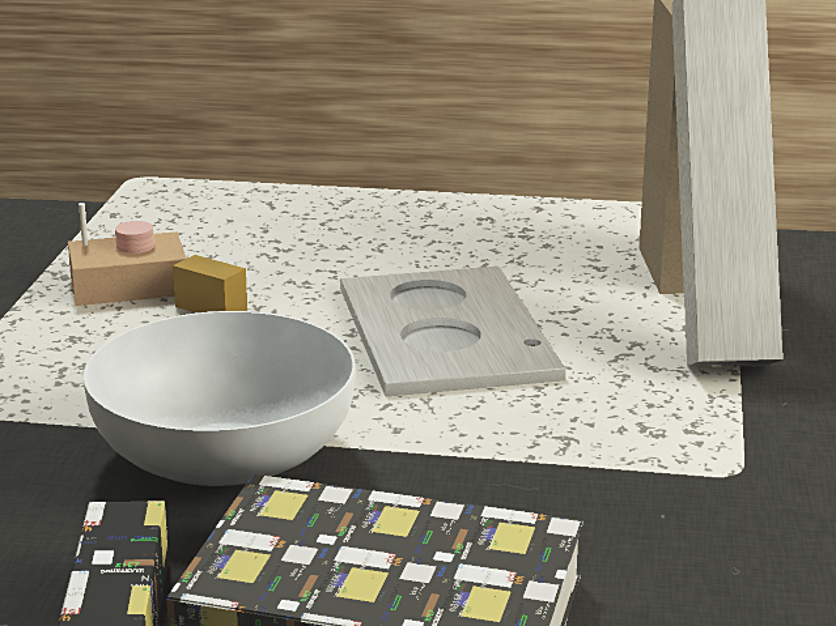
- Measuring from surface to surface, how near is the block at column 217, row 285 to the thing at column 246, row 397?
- 4.3 inches
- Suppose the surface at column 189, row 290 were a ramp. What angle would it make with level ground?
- 90°
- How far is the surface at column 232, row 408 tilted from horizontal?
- 29°
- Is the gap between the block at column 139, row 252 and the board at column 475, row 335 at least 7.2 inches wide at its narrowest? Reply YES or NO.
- NO
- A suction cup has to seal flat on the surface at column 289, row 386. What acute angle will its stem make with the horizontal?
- 44°
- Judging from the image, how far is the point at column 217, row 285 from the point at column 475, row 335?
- 6.8 inches
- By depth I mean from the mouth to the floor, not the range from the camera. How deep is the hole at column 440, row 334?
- 0.2 inches
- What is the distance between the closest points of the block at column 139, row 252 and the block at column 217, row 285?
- 0.2 inches
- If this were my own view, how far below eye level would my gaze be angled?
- 24°
